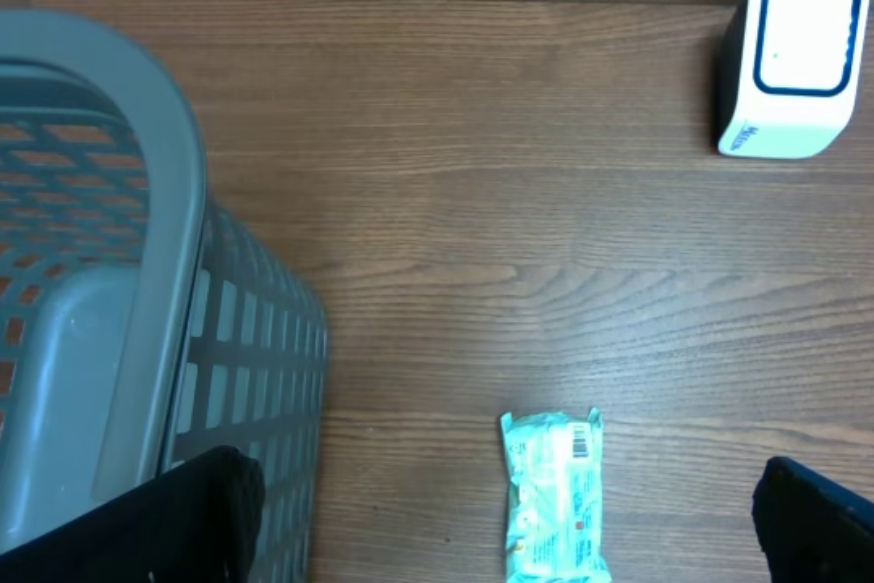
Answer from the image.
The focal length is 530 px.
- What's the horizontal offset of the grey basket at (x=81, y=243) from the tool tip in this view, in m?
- Left: 0.298 m
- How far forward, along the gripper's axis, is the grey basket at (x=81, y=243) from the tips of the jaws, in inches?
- 10.8 in
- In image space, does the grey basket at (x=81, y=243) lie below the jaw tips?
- No
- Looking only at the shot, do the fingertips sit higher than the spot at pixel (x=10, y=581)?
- Yes
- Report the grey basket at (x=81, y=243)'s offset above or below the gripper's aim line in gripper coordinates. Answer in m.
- Down: 0.058 m
